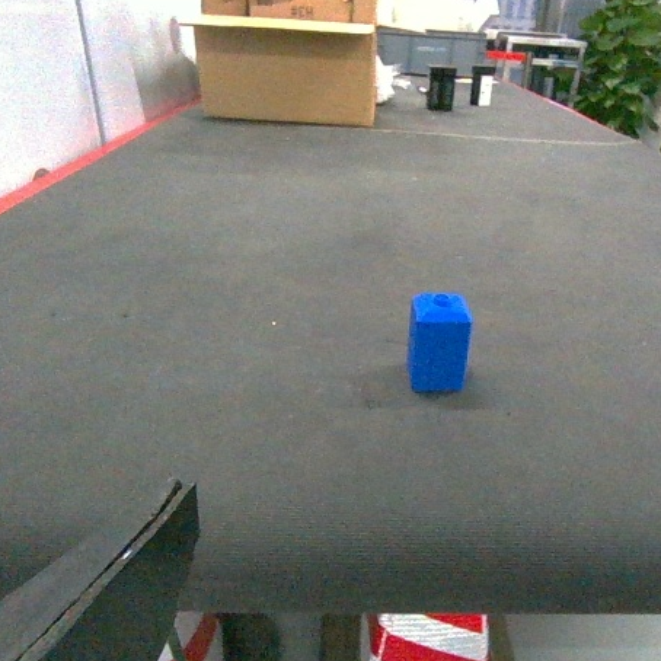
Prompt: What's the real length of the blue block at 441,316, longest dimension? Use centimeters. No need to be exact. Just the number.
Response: 8

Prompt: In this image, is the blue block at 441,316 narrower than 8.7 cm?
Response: yep

